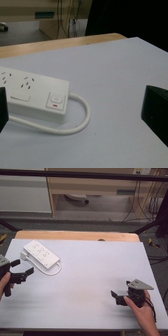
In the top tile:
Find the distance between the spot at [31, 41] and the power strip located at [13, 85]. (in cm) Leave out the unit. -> 165.5
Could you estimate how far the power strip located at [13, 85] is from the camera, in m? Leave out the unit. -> 0.248
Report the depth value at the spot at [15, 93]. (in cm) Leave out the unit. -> 23.5
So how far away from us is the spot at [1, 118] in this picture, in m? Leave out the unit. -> 0.081
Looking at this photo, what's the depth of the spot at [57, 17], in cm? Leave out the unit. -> 154.3
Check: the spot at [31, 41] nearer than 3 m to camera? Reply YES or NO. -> YES.
